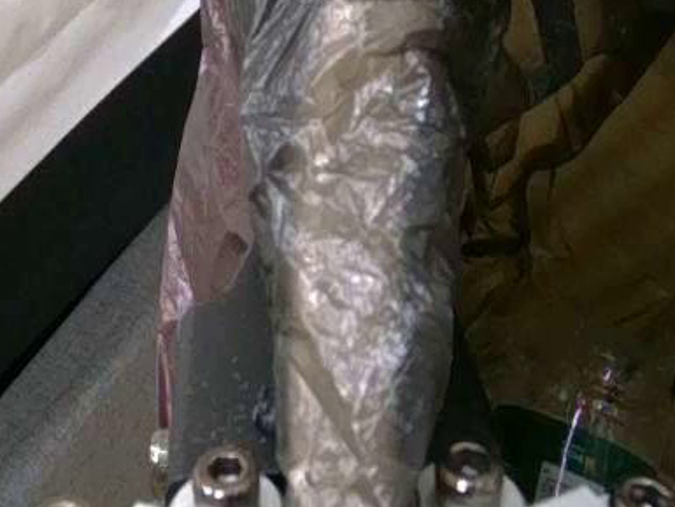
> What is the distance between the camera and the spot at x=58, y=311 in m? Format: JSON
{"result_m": 0.416}
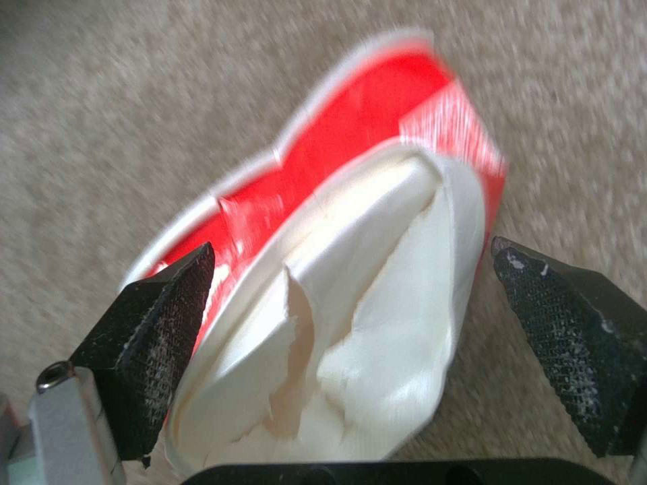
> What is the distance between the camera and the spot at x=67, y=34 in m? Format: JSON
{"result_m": 0.250}
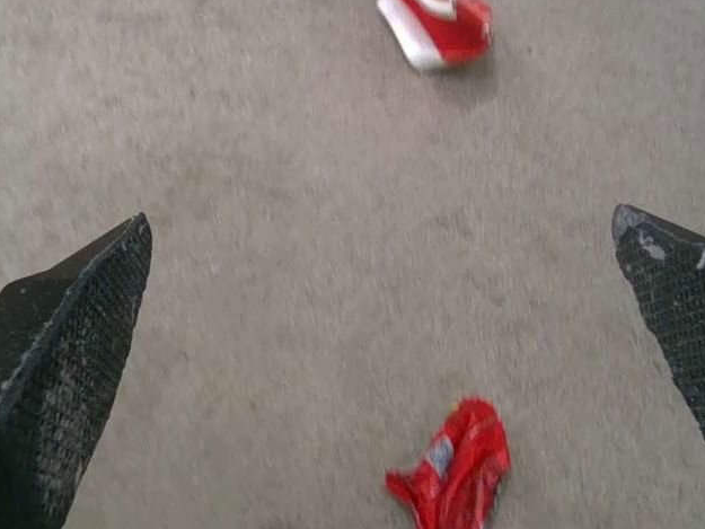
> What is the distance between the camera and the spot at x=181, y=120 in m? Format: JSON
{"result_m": 0.389}
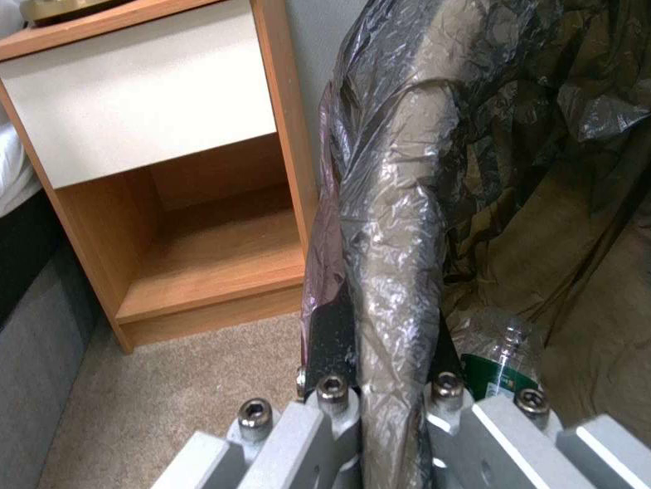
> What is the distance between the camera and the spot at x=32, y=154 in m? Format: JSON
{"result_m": 0.598}
